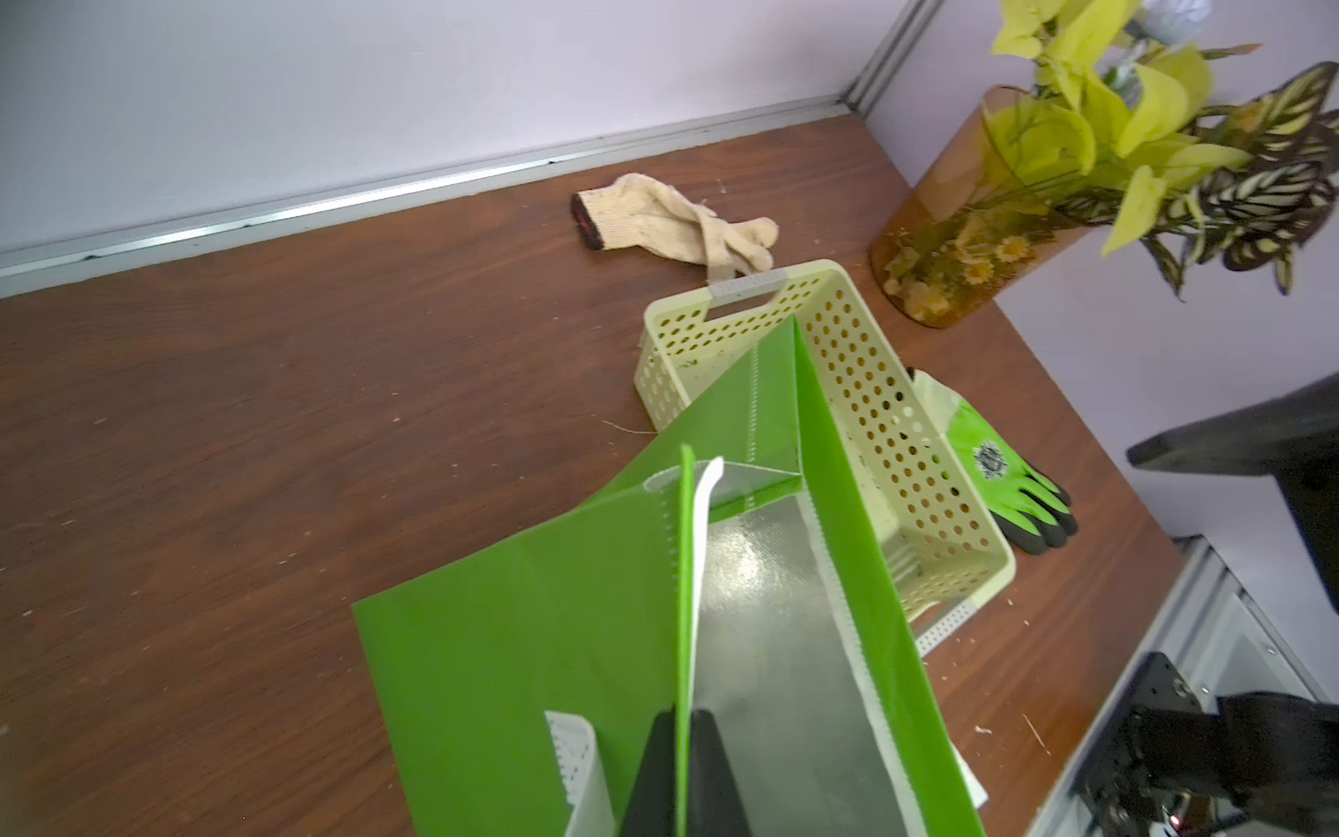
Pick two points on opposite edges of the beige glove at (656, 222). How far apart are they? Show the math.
True size ≈ 20.9 cm
Opposite edges: (573, 198), (770, 255)
Size in pixels = √((770 − 573)² + (255 − 198)²) = 205 px
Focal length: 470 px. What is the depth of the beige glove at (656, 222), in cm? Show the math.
Distance = focal length × true size / size in pixels = 470 × 20.9 / 205 = 47.9 cm
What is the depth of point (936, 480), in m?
0.417
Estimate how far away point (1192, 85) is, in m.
0.347
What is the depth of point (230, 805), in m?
0.258
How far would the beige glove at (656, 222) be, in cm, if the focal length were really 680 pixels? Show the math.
Distance = focal length × true size / size in pixels = 680 × 20.9 / 205 = 69.3 cm
